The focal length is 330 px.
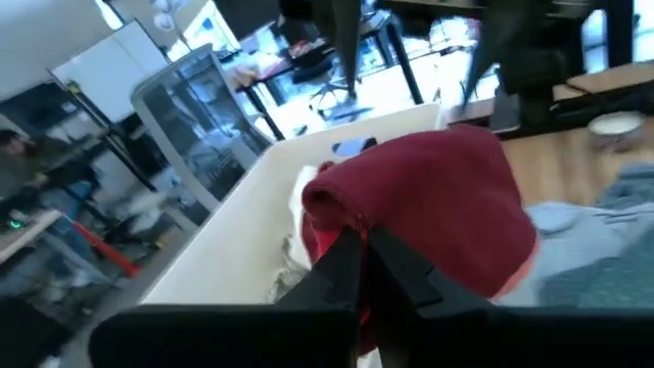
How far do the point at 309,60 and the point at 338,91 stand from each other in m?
1.375

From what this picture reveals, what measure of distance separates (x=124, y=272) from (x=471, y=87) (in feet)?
10.486

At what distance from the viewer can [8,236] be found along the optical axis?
2265 mm

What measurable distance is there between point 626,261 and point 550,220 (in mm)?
108

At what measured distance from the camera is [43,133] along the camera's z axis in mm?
2734

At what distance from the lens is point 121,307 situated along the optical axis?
2.370m

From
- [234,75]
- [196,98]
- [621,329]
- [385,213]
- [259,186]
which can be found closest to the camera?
[621,329]

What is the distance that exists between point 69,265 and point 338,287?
11.352ft

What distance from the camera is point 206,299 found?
16.81 inches

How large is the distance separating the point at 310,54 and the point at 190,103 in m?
1.119

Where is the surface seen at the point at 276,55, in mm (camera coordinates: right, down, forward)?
(-423, -1045, 2607)

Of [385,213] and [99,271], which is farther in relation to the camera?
[99,271]

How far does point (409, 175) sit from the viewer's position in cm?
11.3

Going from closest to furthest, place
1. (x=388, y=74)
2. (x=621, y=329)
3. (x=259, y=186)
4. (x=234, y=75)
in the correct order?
(x=621, y=329) < (x=259, y=186) < (x=234, y=75) < (x=388, y=74)

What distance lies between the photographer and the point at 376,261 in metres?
0.086

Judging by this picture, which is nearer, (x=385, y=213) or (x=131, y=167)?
(x=385, y=213)

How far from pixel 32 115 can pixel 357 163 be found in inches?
141.88

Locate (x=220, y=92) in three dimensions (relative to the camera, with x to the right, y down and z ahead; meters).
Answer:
(-0.506, -0.440, 1.521)

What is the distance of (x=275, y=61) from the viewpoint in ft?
8.268

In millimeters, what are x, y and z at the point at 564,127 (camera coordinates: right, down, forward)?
(434, -112, 606)

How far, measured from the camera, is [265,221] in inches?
20.88

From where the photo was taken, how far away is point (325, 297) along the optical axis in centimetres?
6.1

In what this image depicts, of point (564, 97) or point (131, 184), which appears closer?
point (564, 97)
